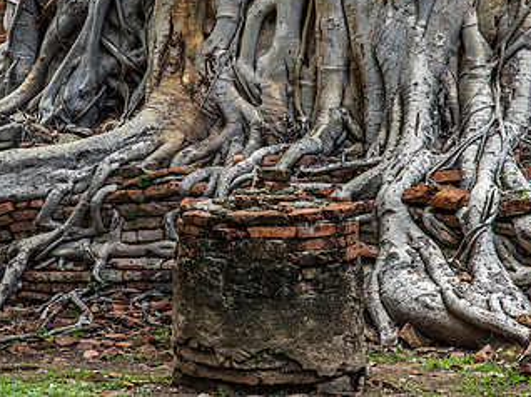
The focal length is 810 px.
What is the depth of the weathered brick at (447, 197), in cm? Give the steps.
Edges: (430, 197), (467, 204)
Actual size ≈ 22.3 cm
Size in pixels = √((467 - 430)² + (204 - 197)²) = 38 px
Distance = focal length · actual size / size in pixels = 810 · 22.3 / 38 = 475.3 cm
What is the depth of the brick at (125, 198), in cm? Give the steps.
Edges: (104, 200), (144, 196)
Actual size ≈ 28.7 cm
Size in pixels = √((144 - 104)² + (200 - 196)²) = 40 px
Distance = focal length · actual size / size in pixels = 810 · 28.7 / 40 = 581.2 cm
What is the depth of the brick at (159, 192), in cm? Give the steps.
Edges: (143, 194), (178, 187)
Actual size ≈ 25.0 cm
Size in pixels = √((178 - 143)² + (194 - 187)²) = 36 px
Distance = focal length · actual size / size in pixels = 810 · 25.0 / 36 = 562.5 cm
